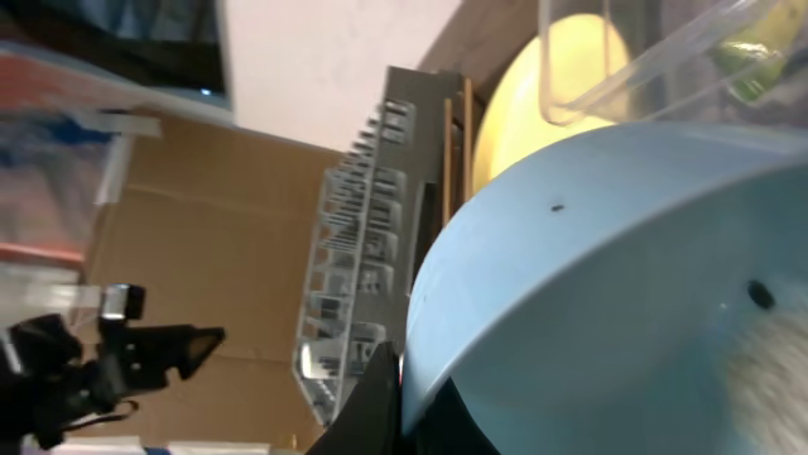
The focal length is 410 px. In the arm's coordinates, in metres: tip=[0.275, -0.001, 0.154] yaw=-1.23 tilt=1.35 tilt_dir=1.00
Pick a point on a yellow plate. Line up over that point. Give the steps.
Yellow plate: at (518, 133)
Where the gripper would land: (676, 388)
Offset right in the picture ~ -0.152 m
Offset up in the picture ~ 0.231 m
Picture right, in the arm's axes = (cos(yaw), sin(yaw)) = (cos(-1.23), sin(-1.23)) = (0.334, -0.942)
Picture up, in the arm's axes = (-sin(yaw), cos(yaw)) = (0.942, 0.334)
Move = offset right * picture right + offset up * picture up = -0.152 * (0.334, -0.942) + 0.231 * (0.942, 0.334) = (0.167, 0.220) m
New position = tip + move = (0.275, -0.001) + (0.167, 0.220) = (0.442, 0.219) m
Length of the move = sqrt(0.167**2 + 0.220**2) = 0.276 m
Already lined up (within 0.02 m)? 0.276 >= 0.02, so no
